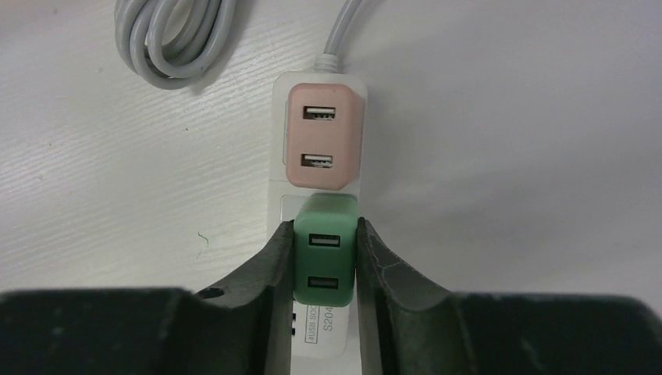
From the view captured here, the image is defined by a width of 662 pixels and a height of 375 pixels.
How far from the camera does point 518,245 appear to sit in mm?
201

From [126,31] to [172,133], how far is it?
0.205 ft

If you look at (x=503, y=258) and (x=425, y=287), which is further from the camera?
(x=503, y=258)

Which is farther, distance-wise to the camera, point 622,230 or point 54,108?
point 54,108

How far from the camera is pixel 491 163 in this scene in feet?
0.640

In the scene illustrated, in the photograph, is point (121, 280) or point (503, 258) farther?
point (121, 280)

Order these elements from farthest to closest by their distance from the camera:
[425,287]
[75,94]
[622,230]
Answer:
[75,94], [622,230], [425,287]

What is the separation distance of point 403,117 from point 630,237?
14.8 cm

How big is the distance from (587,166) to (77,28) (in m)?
0.316

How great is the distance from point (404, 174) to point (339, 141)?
8.7 centimetres

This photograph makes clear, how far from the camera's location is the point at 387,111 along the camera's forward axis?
0.197 metres

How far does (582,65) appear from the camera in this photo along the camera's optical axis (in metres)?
0.181

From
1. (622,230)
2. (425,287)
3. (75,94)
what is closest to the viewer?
(425,287)

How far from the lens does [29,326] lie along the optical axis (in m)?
0.033

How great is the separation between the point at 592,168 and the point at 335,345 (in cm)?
17.7

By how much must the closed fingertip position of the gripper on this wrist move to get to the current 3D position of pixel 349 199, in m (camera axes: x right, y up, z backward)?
(0.011, 0.012, -0.001)

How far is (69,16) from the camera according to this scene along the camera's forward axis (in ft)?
0.680

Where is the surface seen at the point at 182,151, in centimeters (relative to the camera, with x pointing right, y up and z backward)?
(-9.4, 2.3, -21.4)

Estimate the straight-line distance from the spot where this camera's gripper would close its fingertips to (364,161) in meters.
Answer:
0.067

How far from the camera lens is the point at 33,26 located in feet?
0.692

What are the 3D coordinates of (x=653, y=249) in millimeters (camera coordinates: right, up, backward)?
(187, -35, -194)

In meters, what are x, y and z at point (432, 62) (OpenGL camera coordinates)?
(0.058, 0.071, -0.189)

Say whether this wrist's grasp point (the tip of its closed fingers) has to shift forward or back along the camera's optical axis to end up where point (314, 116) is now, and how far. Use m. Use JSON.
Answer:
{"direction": "back", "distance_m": 0.022}

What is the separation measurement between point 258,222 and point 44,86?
0.539 ft

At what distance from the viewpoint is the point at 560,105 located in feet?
0.611

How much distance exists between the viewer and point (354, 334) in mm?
223

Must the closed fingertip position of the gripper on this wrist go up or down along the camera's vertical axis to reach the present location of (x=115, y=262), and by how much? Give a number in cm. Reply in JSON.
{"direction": "down", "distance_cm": 3.4}
